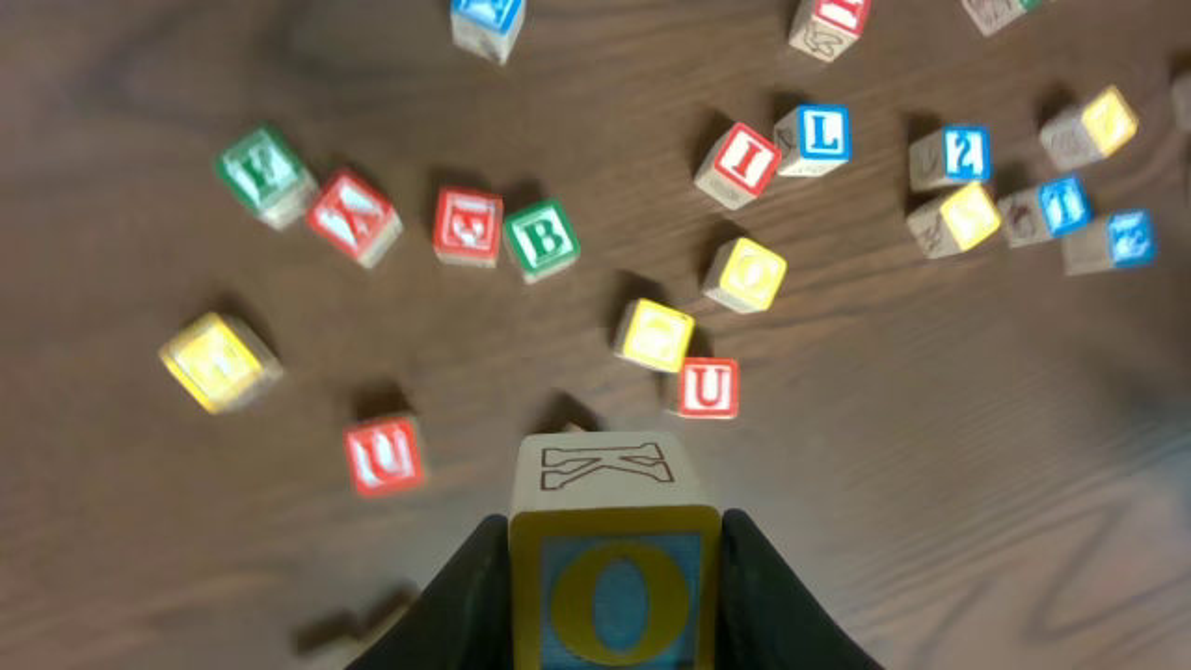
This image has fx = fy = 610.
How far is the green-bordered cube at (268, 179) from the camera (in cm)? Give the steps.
Real size ≈ 3.1 cm
Edge pixels: (243, 200), (296, 157)
Size in the image = √((296 - 243)² + (200 - 157)²) = 68 px
Distance from the camera = focal length × real size / size in the image = 610 × 3.1 / 68 = 27.8 cm
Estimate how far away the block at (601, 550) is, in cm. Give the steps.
Real size ≈ 2.7 cm
Edge pixels: (510, 550), (719, 550)
Size in the image = 719 - 510 = 209 px
Distance from the camera = focal length × real size / size in the image = 610 × 2.7 / 209 = 7.9 cm
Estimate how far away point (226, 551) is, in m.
0.294
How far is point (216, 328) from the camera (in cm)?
26.9
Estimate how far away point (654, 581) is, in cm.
7.8
